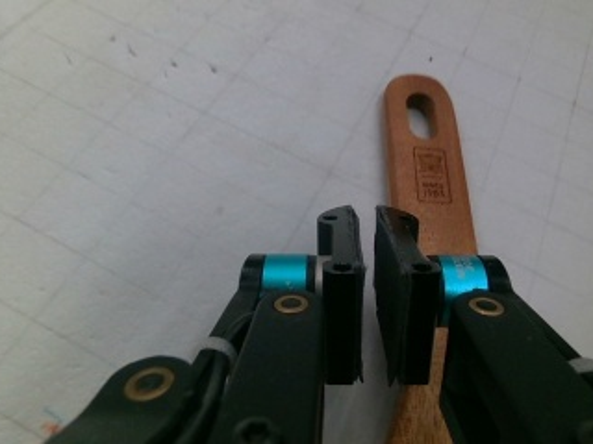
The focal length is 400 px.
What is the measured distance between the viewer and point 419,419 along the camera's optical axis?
0.293 feet

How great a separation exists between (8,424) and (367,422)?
8.5 cm

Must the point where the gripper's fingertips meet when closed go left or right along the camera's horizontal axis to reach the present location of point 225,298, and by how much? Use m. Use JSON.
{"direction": "left", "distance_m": 0.037}

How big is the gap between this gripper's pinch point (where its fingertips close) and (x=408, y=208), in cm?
2.0

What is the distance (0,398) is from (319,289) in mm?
84

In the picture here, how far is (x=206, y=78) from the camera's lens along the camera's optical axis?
146 millimetres

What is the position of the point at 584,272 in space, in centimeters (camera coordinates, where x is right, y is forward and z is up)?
(9.2, 12.2, -1.6)

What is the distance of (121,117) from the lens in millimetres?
137

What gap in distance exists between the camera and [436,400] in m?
0.089

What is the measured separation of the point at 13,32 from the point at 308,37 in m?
0.106

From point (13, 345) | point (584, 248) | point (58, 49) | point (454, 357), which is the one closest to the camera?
point (454, 357)

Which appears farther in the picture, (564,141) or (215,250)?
(564,141)

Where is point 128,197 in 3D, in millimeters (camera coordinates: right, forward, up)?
(-50, 124, 8)

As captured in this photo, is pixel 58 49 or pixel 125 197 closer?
pixel 125 197

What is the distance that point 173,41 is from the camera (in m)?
0.153

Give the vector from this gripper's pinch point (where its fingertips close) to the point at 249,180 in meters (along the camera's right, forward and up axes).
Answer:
(-0.032, 0.017, 0.021)

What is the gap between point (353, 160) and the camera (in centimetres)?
13.5

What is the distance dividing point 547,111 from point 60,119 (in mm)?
175

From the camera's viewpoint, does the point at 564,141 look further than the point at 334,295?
Yes

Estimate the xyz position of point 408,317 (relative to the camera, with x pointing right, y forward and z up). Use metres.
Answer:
(0.020, 0.071, -0.017)

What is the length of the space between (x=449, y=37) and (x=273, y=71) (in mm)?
77

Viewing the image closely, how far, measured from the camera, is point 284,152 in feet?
0.441

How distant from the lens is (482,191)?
0.133 metres

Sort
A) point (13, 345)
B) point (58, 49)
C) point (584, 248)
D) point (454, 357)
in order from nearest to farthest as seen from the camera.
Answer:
point (454, 357) → point (13, 345) → point (584, 248) → point (58, 49)

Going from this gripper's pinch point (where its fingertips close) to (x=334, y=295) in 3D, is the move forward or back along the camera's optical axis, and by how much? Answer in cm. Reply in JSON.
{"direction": "back", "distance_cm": 4.1}

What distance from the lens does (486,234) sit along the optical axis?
126 millimetres

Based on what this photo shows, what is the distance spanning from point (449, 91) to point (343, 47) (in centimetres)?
4.5
